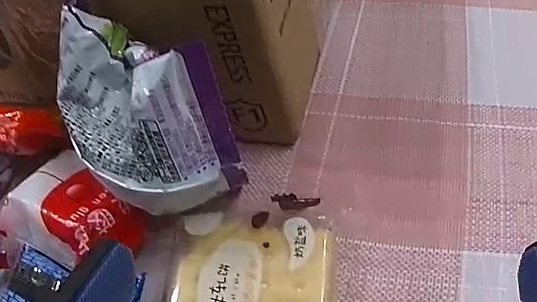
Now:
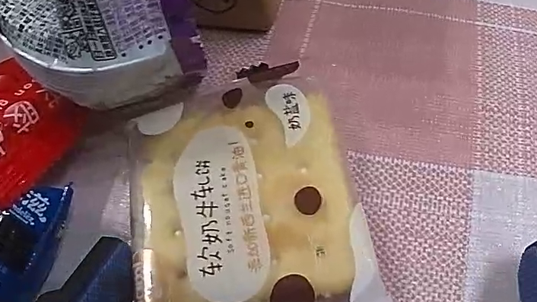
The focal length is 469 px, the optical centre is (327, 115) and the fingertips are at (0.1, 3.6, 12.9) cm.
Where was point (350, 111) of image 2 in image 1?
[360, 207]
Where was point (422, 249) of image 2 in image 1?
out of view
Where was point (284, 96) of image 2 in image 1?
[298, 228]
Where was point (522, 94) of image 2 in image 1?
[505, 184]
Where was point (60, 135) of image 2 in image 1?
[131, 233]
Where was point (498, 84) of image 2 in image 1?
[484, 177]
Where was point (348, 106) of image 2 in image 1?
[358, 204]
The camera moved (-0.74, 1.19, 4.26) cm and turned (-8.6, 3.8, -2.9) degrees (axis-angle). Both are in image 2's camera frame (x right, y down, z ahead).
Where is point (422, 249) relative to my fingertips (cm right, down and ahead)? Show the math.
In image 1: out of view, so can't triangulate
Depth ≈ 13.5 cm
Right of the camera ≈ 2.9 cm
Down from the camera ≈ 4.0 cm
Offset = (right, down, depth) - fingertips = (2.9, 4.0, 13.5) - (0.1, 3.6, 12.9) = (2.8, 0.4, 0.6) cm
Would closing now pinch that exact spot? maybe
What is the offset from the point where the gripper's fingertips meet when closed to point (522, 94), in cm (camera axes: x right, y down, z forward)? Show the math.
In image 1: (505, 184)
Lens distortion: large, but it has little effect on this depth
Corrected for the turn = (505, 184) rotated by (8.6, -3.8, 2.9) degrees = (467, 120)
Disparity in x = 467 - 522 = -55 px
Pixels from centre = 467 - 327 = 140 px
Depth = (focal length · move right - pixels from centre · move ahead) / disparity = (469 · (-0.74) - 140 · 4.26) / (-55) = (-347.06 - 596.4) / (-55) = -943.46 / (-55) = 17.2 cm
Right of the camera ≈ 7.6 cm
Down from the camera ≈ -0.8 cm
Offset = (right, down, depth) - fingertips = (7.6, -0.8, 17.2) - (0.1, 3.6, 12.9) = (7.5, -4.4, 4.3) cm
Would closing now pinch that exact spot? no
